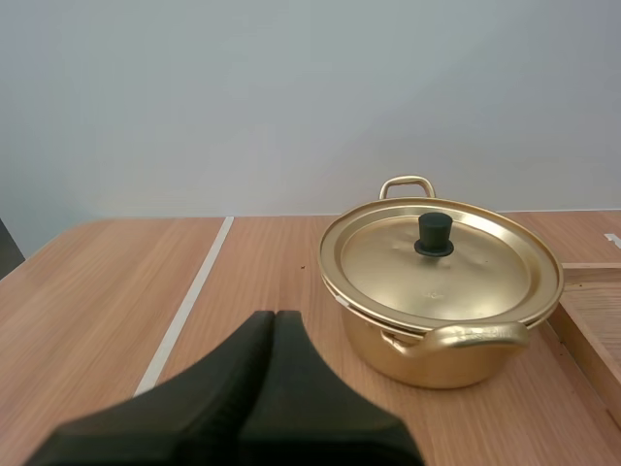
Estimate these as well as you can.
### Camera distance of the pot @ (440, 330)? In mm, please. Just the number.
202

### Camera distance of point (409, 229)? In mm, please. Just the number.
306

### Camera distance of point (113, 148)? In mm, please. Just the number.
457

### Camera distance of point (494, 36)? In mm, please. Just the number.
371

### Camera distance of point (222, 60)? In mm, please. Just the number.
396

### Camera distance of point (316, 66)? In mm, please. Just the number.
395

